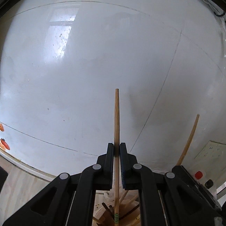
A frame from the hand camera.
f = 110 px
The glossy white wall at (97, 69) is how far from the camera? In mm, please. approx. 138 mm
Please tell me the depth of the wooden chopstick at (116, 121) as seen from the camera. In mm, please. approx. 125 mm
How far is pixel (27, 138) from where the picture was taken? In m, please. approx. 0.203 m
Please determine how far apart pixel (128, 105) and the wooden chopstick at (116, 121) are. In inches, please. approx. 2.0 in
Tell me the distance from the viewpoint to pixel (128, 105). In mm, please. approx. 166 mm
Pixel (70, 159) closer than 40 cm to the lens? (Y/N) Y
